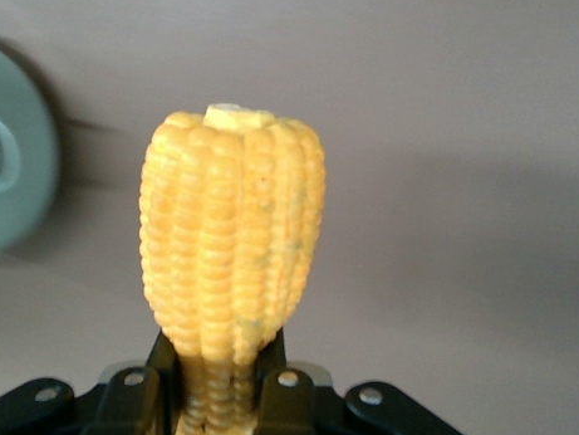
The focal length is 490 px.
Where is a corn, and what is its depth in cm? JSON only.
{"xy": [234, 176], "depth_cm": 11.2}
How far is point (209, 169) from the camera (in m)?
0.113
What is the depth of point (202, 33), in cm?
47.7
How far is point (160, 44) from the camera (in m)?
0.491
